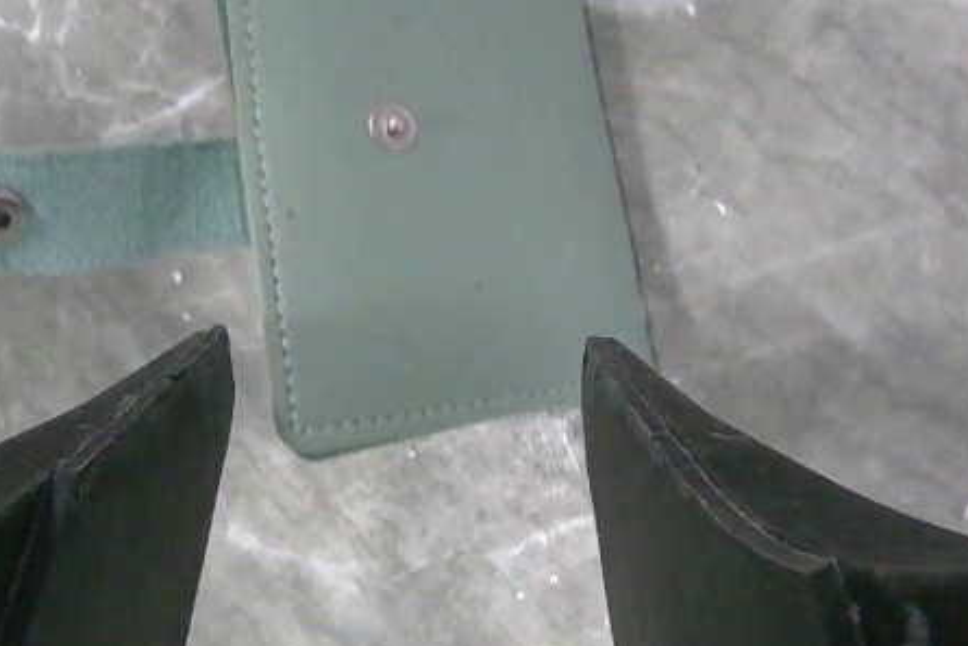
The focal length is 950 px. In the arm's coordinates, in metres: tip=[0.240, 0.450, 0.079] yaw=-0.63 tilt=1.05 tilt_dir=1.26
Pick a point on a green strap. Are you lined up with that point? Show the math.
Green strap: pixel (131, 203)
Spot straight below the gripper: (447, 353)
Offset right in the picture ≈ -0.046 m
Offset up in the picture ≈ 0.026 m
Picture right, in the arm's axes = (cos(yaw), sin(yaw)) = (cos(-0.63), sin(-0.63)) = (0.808, -0.589)
Picture up, in the arm's axes = (-sin(yaw), cos(yaw)) = (0.589, 0.808)
Move = offset right × picture right + offset up × picture up = -0.046 × (0.808, -0.589) + 0.026 × (0.589, 0.808) = (-0.022, 0.048) m
New position = tip + move = (0.240, 0.450) + (-0.022, 0.048) = (0.218, 0.498) m
Length of the move = √((-0.022)² + 0.048²) = 0.053 m
Lined up (within 0.02 m)? 0.053 ≥ 0.02, so no
